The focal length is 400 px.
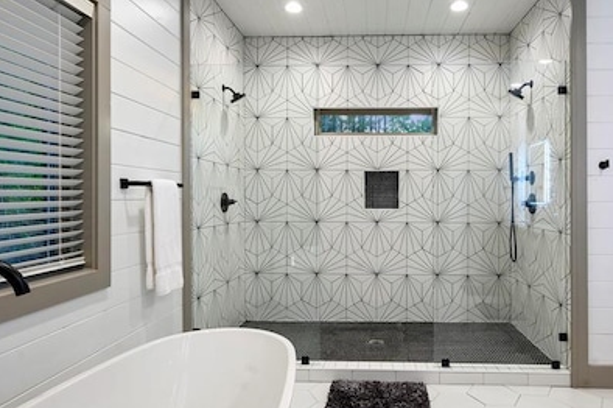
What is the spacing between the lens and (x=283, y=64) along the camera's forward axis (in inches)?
146

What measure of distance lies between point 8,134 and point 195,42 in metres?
1.55

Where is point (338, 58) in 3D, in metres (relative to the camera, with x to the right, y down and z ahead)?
(0.31, -1.30, 3.61)

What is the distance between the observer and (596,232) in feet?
7.59

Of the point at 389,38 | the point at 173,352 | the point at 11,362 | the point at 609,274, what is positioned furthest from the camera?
the point at 389,38

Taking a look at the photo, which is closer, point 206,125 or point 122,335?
point 122,335

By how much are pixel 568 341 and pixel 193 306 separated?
239cm

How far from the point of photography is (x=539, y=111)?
2773 millimetres

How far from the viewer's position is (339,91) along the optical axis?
3.61 metres

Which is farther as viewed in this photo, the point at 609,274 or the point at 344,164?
the point at 344,164

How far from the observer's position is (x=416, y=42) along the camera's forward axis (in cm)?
350

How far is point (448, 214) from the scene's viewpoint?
335cm

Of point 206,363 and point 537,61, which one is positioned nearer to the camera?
point 206,363

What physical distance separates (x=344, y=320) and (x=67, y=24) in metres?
2.75

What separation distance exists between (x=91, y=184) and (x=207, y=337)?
84 cm

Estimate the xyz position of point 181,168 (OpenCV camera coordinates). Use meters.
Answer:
(-0.73, -0.21, 2.56)

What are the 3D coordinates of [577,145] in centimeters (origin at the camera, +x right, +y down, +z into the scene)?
(170, -37, 232)

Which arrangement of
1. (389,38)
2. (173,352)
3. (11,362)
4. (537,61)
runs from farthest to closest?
(389,38)
(537,61)
(173,352)
(11,362)

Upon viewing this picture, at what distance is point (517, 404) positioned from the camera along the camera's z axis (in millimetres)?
2210

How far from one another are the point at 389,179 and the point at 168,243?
6.67ft

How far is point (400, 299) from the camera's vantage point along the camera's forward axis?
11.4ft

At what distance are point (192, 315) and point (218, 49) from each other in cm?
193

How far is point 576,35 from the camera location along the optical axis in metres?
2.32
